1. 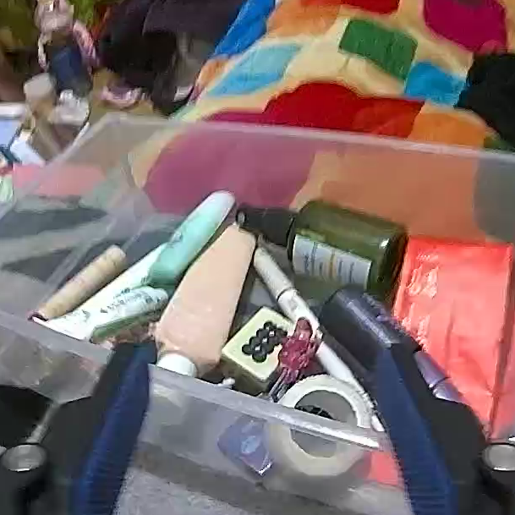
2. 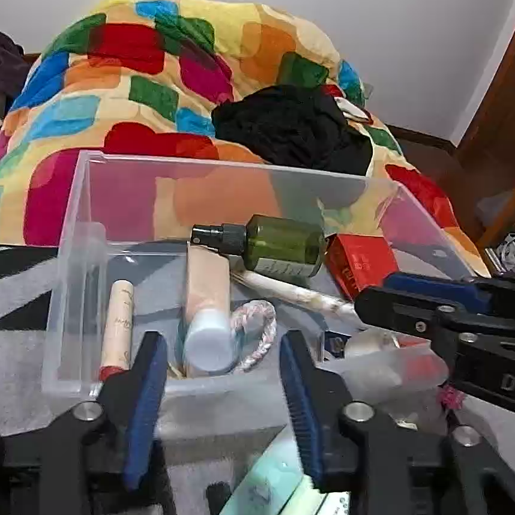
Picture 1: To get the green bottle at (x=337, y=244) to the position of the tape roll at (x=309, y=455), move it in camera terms 0.8 in left, 2.6 in down and 3.6 in back.
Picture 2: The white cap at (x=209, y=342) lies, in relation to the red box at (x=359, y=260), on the left side of it in the image.
